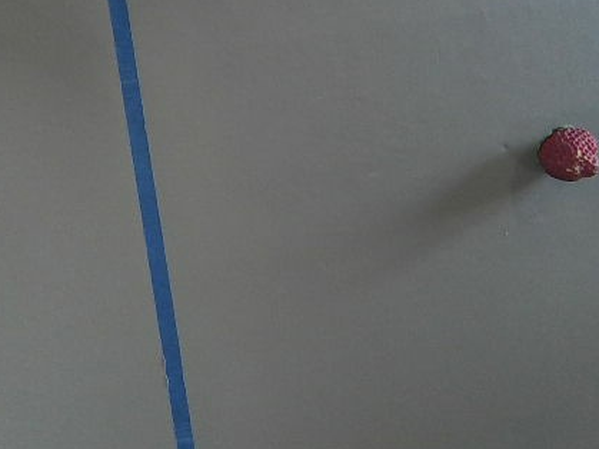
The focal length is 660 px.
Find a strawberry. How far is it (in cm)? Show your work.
Pixel: (568, 155)
Edges: (568, 126), (568, 180)
Span in the image = 180 - 126 = 54 px
Real span ~ 3.0 cm
Distance from the camera = focal length * real span / span in the image = 660 * 3.0 / 54 = 36.7 cm
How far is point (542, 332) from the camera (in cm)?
39.3
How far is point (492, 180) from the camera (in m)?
0.384
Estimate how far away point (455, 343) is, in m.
0.389
